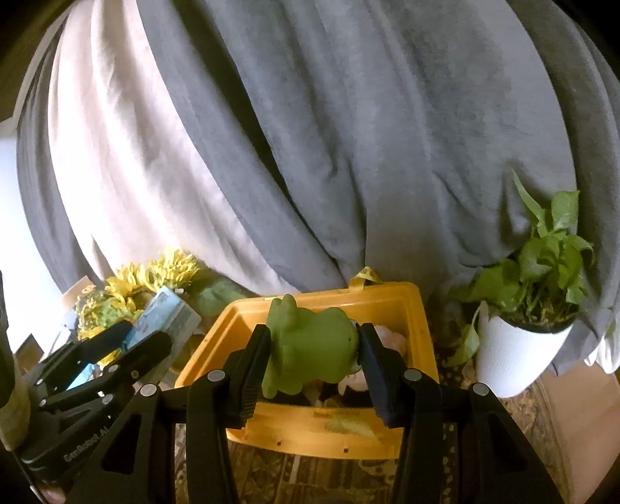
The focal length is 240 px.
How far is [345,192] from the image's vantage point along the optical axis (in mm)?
305

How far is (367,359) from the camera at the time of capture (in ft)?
0.308

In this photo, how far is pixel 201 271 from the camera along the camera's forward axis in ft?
1.269

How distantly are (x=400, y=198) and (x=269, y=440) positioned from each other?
1.179ft

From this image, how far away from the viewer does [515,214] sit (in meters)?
0.245

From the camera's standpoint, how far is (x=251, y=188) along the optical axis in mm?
291

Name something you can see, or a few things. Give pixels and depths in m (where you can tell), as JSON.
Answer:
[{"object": "white potted plant", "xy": [515, 348]}, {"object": "green soft toy", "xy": [310, 341], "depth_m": 0.108}, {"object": "yellow bin", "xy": [310, 434]}]

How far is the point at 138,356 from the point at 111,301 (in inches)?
10.07

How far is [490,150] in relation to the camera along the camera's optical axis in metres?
0.196

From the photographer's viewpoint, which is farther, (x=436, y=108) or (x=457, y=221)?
(x=457, y=221)

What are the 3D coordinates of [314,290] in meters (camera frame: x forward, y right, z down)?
(0.391, 0.002, 0.040)

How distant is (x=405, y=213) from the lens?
0.841 feet

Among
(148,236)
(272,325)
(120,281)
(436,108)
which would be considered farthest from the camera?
(148,236)

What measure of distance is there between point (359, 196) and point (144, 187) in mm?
348

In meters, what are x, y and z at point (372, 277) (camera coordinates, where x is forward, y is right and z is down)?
(0.311, 0.078, 0.014)

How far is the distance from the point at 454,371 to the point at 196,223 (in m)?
0.486

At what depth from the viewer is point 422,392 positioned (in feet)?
0.203

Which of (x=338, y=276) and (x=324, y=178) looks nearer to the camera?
(x=324, y=178)
